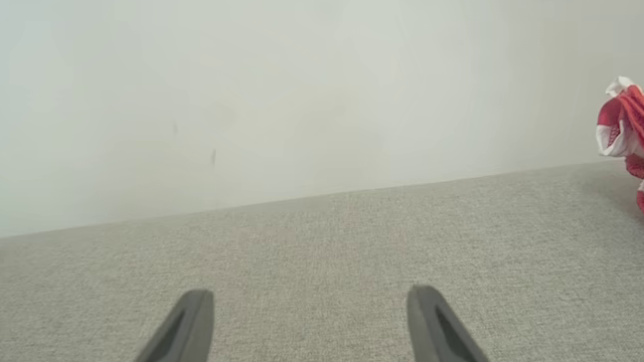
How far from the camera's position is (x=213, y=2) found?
504mm

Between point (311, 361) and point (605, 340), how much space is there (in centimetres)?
12.4

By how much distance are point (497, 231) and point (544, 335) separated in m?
0.099

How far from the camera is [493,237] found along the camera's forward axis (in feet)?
0.921

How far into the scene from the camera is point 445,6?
1.633 feet

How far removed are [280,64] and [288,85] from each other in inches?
0.82

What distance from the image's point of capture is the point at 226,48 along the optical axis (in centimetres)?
51.7

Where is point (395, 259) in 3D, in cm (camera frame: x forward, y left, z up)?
(26.8, -4.1, -4.3)

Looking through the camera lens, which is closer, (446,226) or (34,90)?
(446,226)

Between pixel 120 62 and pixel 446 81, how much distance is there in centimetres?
32.8

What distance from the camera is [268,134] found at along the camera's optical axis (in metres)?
0.542

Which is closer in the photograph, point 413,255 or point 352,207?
point 413,255

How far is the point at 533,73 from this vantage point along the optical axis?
1.683 ft

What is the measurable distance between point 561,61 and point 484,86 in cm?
7.6

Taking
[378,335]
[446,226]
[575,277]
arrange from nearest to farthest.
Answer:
[378,335]
[575,277]
[446,226]

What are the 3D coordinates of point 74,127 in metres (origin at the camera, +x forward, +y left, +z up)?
(0.546, 0.266, 0.056)

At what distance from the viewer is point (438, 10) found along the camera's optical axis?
0.499 meters

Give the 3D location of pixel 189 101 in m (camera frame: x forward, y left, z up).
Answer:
(0.534, 0.137, 0.080)

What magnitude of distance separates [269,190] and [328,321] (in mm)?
350

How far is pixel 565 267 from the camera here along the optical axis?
0.243m

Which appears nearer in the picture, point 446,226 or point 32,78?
point 446,226

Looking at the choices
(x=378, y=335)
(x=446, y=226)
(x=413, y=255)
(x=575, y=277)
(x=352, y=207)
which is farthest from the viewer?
(x=352, y=207)

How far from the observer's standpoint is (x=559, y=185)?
0.350 m
